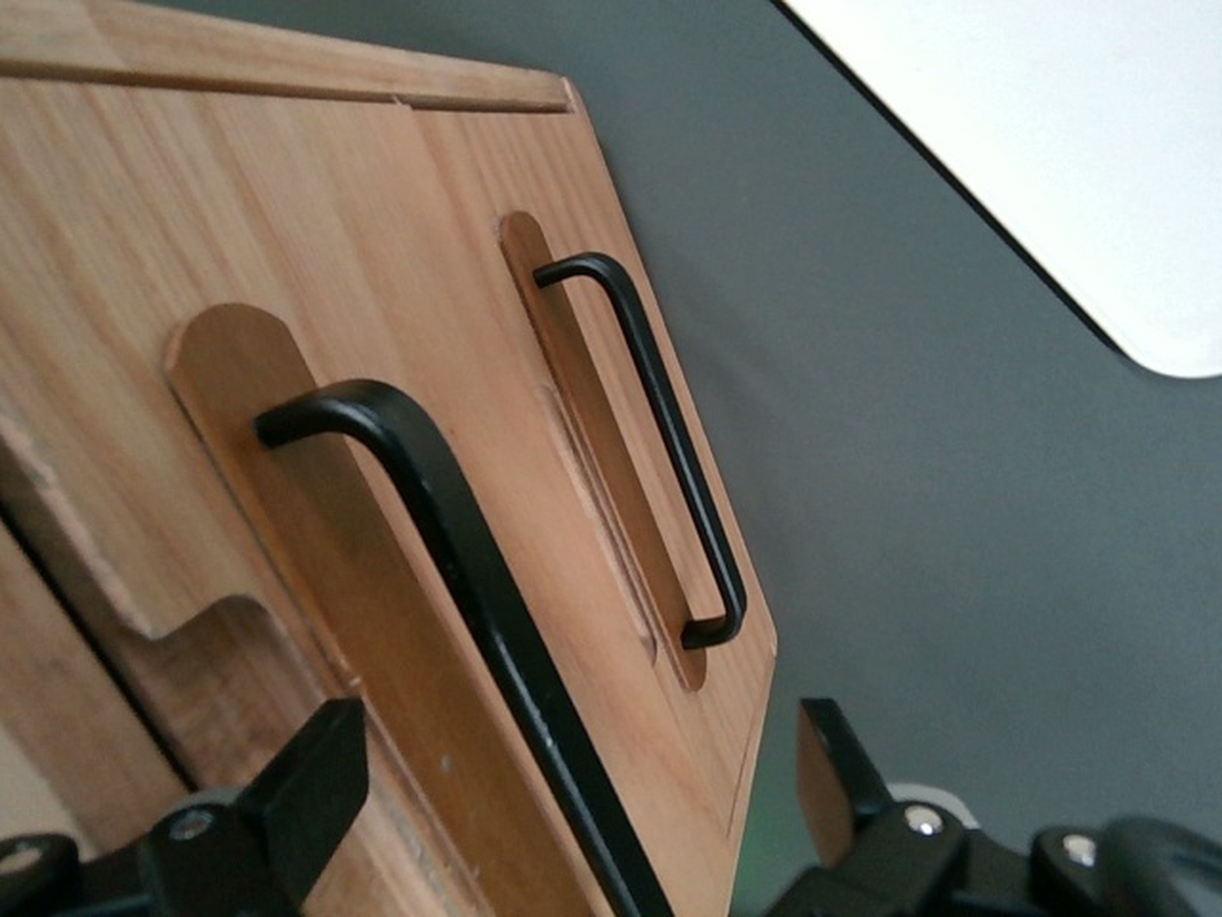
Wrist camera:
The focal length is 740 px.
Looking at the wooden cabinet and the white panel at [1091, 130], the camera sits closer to the wooden cabinet.
